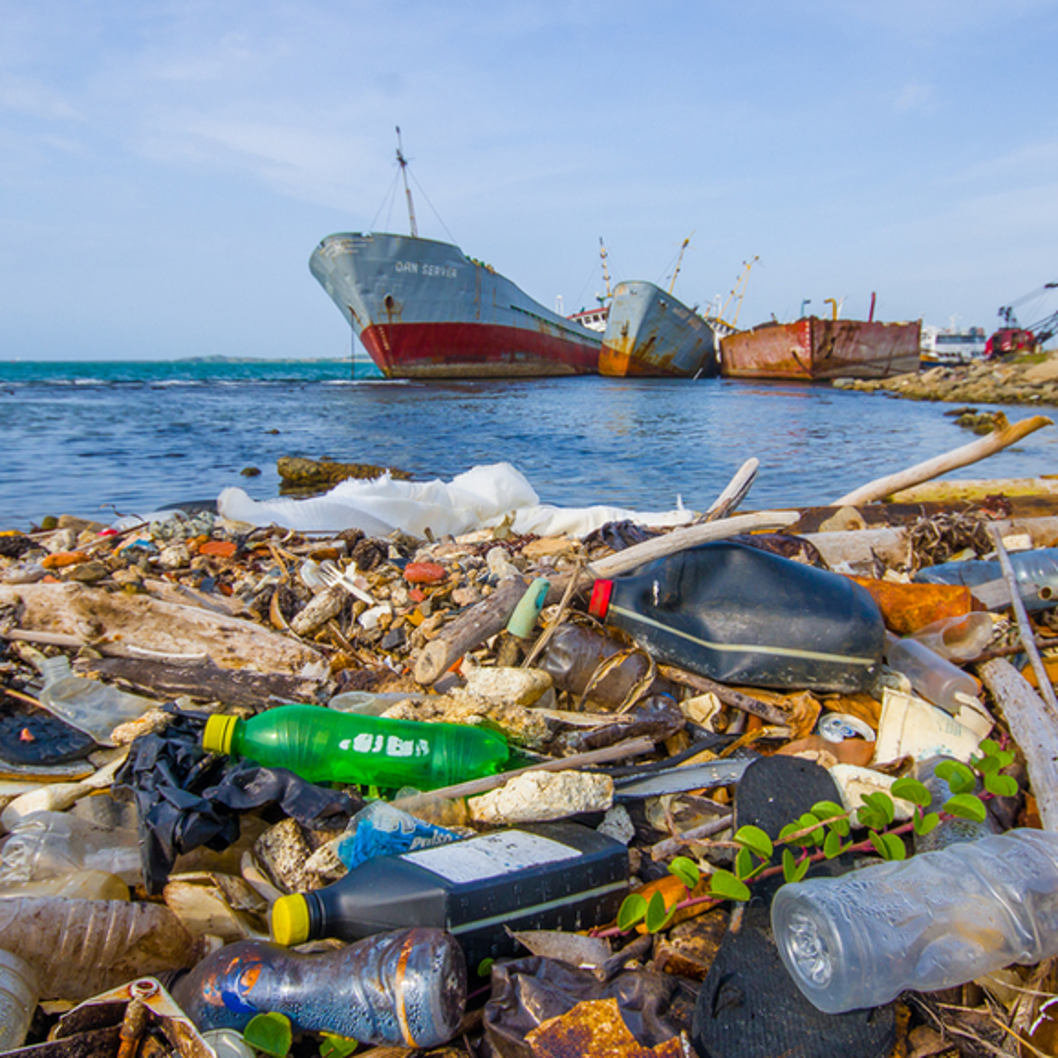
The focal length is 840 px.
Q: The green plastic bottle located at (357, 745) or the clear plastic bottle located at (947, 914), farther from camera?
A: the green plastic bottle
Q: what is distance of the spot at (268, 808) to the camera
No need to be exact.
A: 54 cm
Q: How far is the green plastic bottle located at (357, 745) away from the green plant sprout located at (830, 835)? No need to be exact.
A: 32 cm
Q: Of the spot at (711, 612) and the green plant sprout, which is a longer way from the camera?
A: the spot at (711, 612)
Q: The spot at (178, 848) or the spot at (716, 692): which one is farther away from the camera?
A: the spot at (716, 692)
Q: Work out how far the clear plastic bottle located at (947, 914) is from the spot at (716, 692). No need to be exact.
A: 28 cm
